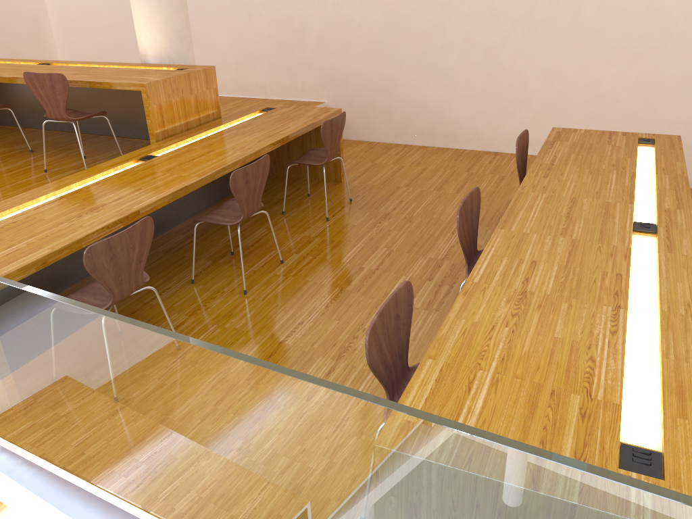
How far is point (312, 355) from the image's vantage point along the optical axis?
9.10ft

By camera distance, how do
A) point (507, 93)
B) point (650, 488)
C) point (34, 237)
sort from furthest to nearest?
point (507, 93), point (34, 237), point (650, 488)

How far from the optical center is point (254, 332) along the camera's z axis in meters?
2.96

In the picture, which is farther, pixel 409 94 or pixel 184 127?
pixel 409 94

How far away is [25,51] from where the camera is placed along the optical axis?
700 centimetres

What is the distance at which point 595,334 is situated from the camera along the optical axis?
1777 mm

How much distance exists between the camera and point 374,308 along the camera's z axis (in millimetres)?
3134

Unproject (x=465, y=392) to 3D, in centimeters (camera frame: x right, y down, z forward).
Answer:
(31, 35, 156)

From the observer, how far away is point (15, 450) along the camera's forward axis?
2323 mm

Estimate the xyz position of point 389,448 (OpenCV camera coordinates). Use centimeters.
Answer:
(10, 41, 131)

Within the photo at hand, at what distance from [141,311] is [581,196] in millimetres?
2297

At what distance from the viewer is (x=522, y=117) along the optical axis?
213 inches

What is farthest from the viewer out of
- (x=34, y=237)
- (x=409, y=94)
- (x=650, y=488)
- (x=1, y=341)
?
(x=409, y=94)

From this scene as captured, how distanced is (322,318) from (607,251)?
4.60 feet

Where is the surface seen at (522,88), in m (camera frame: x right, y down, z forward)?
(1.56, -1.52, 5.32)

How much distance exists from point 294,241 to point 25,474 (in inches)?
81.3

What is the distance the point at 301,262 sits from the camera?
12.0 ft

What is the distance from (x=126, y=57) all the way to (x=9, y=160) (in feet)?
9.50

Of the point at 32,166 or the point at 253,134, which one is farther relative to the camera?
the point at 32,166

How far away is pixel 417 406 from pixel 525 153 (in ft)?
8.20

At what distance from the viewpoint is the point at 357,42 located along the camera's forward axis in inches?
227

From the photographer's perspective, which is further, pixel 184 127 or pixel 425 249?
pixel 184 127

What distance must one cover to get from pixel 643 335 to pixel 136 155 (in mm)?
3032
